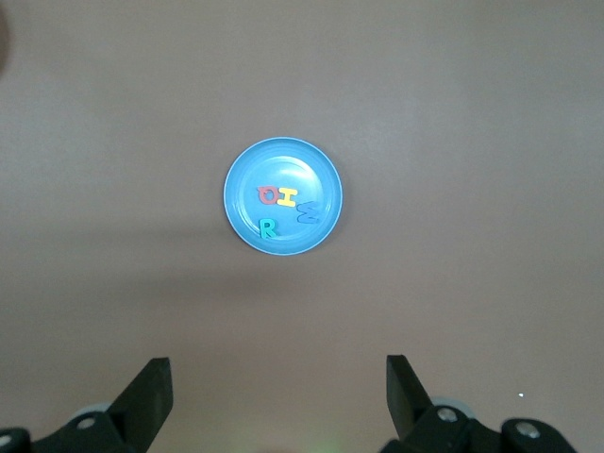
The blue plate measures 20 centimeters across.
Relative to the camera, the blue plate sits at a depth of 63 centimeters.
